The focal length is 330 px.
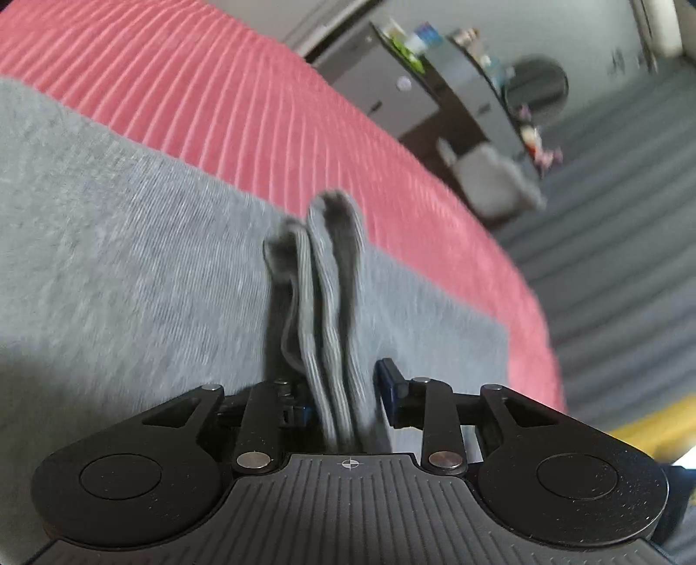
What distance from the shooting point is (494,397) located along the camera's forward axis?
3.45 inches

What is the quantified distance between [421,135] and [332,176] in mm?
1469

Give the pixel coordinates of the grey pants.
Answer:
(130, 260)

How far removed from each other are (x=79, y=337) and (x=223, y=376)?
0.186 ft

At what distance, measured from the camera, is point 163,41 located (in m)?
0.152

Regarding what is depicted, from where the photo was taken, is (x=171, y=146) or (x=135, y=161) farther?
(x=171, y=146)

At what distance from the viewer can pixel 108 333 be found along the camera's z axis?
0.091 m

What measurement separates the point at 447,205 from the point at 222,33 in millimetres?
405

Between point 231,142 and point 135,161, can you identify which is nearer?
point 135,161

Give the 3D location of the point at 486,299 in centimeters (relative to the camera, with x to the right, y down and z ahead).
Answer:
(20.0, 0.9, 44.8)

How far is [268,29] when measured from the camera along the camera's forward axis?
121.1 centimetres

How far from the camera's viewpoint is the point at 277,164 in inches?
7.86

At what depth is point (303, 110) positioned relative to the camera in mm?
255

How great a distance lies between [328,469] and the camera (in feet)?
0.200

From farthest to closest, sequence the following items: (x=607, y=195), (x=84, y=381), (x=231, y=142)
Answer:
(x=607, y=195) > (x=231, y=142) > (x=84, y=381)

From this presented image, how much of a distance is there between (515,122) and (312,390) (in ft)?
7.344

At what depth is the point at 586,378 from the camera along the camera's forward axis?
119.3cm

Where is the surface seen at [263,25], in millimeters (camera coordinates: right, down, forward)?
(-424, -1334, 1182)
